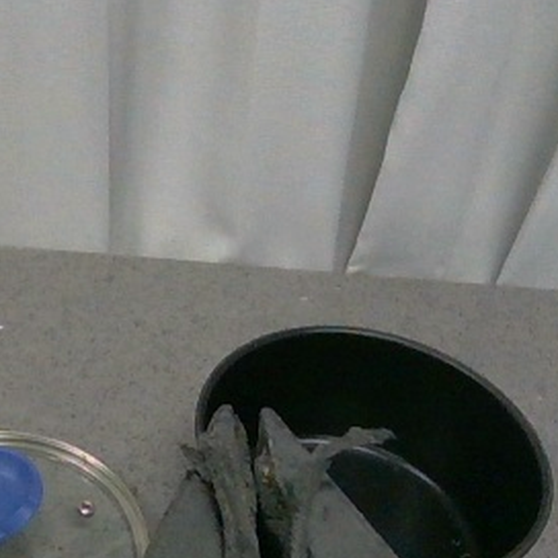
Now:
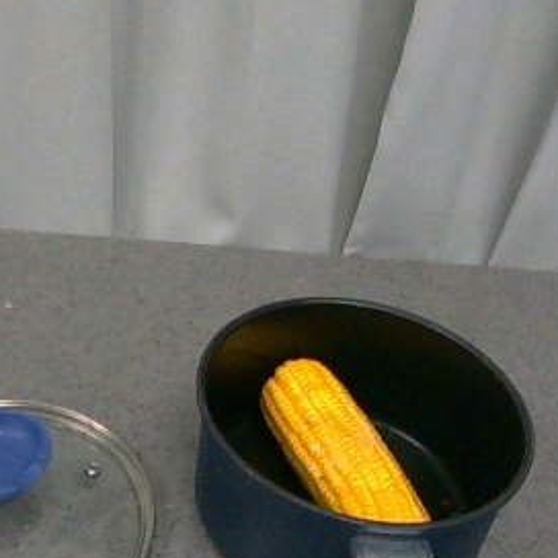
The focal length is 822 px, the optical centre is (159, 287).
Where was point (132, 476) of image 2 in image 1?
[128, 514]
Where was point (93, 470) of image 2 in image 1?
[86, 509]
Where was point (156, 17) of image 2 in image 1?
[155, 28]
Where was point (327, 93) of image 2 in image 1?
[331, 107]
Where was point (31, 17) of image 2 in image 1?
[25, 28]
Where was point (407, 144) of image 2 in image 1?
[414, 160]
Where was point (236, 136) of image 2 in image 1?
[237, 151]
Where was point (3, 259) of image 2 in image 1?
out of view
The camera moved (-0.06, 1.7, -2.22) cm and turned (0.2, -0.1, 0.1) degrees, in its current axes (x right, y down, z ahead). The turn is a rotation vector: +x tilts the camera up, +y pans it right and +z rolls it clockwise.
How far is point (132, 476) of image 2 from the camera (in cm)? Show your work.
In image 1: (128, 514)
Lens distortion: small
With the camera's turn undone = (128, 514) rotated by (-0.2, 0.1, -0.1) degrees = (130, 517)
Shift in y = 517 - 476 = 41 px
Pixels from centre = 517 - 287 = 230 px
Depth = (focal length × move down - pixels from centre × move ahead) / shift = (822 × 1.7 - 230 × (-2.22)) / 41 = (1397.4 - (-510.6)) / 41 = 1908 / 41 = 46.5 cm
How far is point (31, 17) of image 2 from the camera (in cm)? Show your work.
In image 1: (25, 28)
Lens distortion: small
With the camera's turn undone = (25, 28) rotated by (-0.2, 0.1, -0.1) degrees = (26, 31)
Shift in y = 31 - 17 = 14 px
Pixels from centre = 31 - 287 = -256 px
Depth = (focal length × move down - pixels from centre × move ahead) / shift = (822 × 1.7 - (-256) × (-2.22)) / 14 = (1397.4 - 568.32) / 14 = 829.08 / 14 = 59.2 cm
